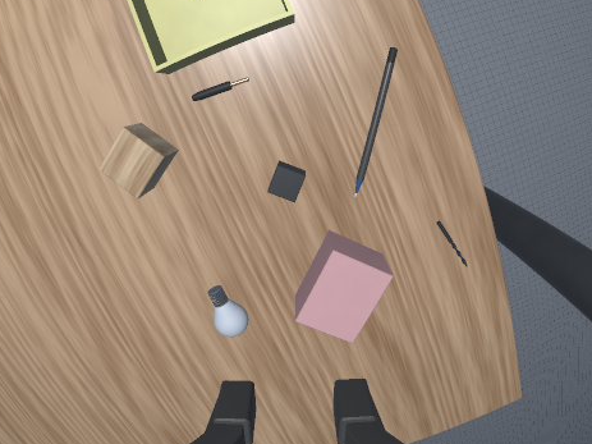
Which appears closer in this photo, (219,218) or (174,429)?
(219,218)

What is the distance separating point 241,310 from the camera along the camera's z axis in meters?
0.41

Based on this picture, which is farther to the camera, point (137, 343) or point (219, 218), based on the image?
point (137, 343)

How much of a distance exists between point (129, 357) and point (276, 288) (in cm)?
21.0

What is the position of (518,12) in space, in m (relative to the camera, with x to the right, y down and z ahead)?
(0.760, -0.715, 1.148)

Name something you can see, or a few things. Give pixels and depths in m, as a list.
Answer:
- bulb (228, 314): 0.405 m
- block (287, 181): 0.368 m
- pen (376, 117): 0.369 m
- plug (218, 90): 0.361 m
- cube (138, 159): 0.342 m

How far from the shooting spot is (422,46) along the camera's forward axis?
355 mm

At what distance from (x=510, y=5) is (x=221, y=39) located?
128.3 centimetres

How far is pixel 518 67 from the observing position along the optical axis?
1207mm

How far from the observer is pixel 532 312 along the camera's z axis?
58.59 inches

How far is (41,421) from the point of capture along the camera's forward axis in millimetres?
508

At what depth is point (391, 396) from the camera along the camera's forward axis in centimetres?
47.5

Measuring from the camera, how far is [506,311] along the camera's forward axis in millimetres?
439

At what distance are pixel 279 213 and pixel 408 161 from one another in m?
0.14

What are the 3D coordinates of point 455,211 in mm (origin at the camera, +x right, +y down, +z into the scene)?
(164, -11, 403)

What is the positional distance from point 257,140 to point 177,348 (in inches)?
10.14

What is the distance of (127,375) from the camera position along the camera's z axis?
1.543 ft

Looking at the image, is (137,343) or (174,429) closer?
(137,343)
